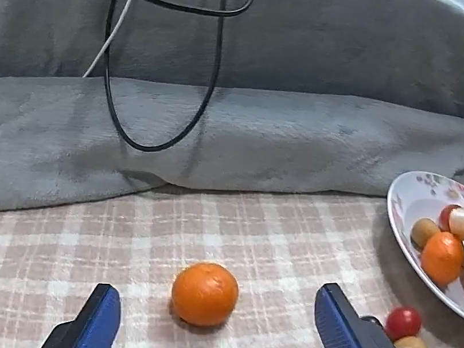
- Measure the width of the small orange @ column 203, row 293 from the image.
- Roughly 3.6 centimeters
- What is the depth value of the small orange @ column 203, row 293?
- Roughly 17.6 centimeters
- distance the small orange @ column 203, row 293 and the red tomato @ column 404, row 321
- Roughly 12.9 centimeters
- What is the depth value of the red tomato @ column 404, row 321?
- Roughly 19.0 centimeters
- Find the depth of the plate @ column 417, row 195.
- Roughly 28.9 centimeters
